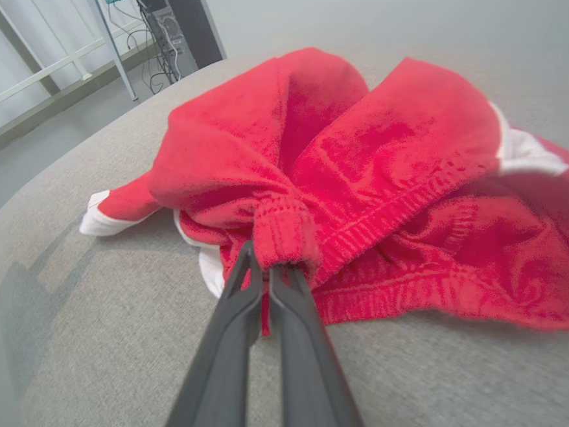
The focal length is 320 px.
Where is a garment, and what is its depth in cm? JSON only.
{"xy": [430, 210], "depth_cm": 12.5}
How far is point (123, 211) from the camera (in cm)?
21.2
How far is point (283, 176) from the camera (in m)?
0.12
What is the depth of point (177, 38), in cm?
132.1
